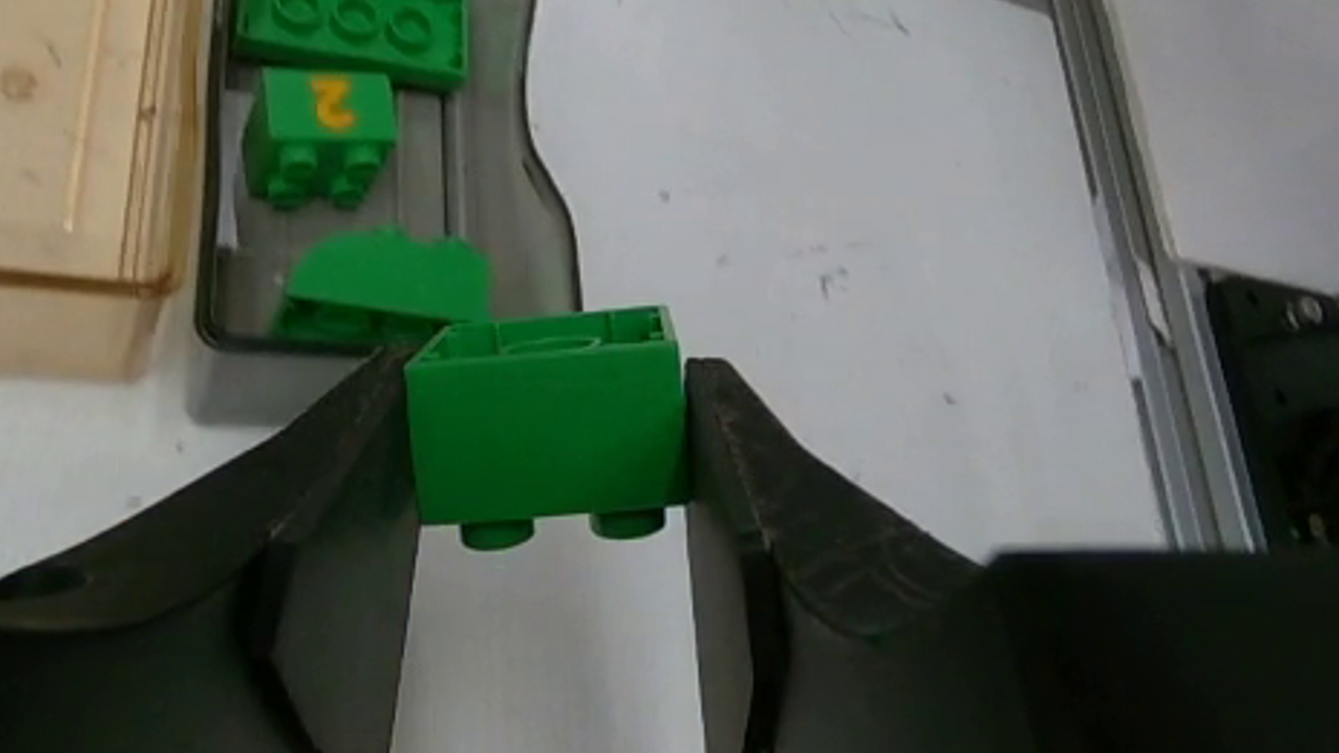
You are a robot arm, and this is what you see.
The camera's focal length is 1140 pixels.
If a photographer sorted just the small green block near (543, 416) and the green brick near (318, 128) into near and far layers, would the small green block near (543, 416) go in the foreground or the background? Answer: the foreground
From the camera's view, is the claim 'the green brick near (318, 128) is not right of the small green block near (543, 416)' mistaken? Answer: no
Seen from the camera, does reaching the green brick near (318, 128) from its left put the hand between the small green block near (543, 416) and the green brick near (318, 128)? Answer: no
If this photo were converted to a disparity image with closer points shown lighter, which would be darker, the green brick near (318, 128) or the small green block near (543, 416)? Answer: the green brick
